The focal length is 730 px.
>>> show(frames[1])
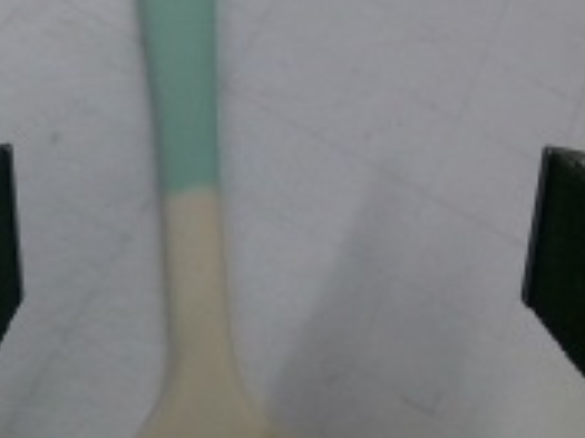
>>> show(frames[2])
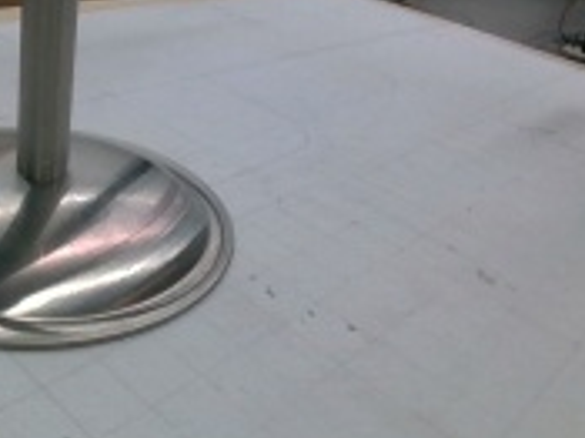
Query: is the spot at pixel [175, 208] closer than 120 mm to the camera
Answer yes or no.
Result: no
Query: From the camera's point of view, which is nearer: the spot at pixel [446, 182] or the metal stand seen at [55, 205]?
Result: metal stand seen at [55, 205]
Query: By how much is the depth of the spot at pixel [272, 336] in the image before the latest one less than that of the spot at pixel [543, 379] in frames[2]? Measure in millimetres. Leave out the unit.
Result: 112
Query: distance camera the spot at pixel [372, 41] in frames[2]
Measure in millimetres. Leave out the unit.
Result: 596
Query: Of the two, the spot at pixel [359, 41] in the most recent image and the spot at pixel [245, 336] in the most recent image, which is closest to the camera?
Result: spot at pixel [245, 336] in the most recent image
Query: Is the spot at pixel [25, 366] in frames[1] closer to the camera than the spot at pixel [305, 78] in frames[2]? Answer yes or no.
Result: yes
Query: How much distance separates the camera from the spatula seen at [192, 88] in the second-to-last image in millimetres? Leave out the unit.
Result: 149
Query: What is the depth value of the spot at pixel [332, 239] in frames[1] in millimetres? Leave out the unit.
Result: 149
